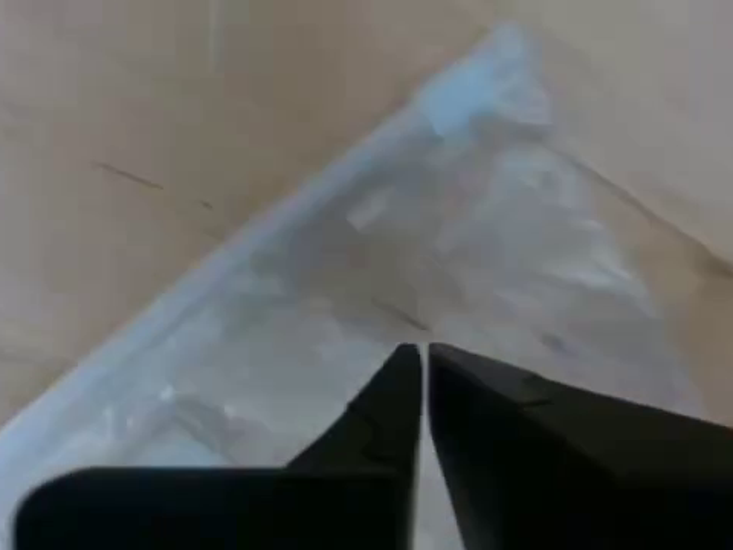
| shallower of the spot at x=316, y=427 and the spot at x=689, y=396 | spot at x=316, y=427 |
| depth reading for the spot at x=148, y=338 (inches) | 4.1 |
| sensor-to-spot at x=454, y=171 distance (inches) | 4.2 |
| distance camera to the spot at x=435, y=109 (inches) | 3.9 |
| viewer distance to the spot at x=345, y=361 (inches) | 4.6 |
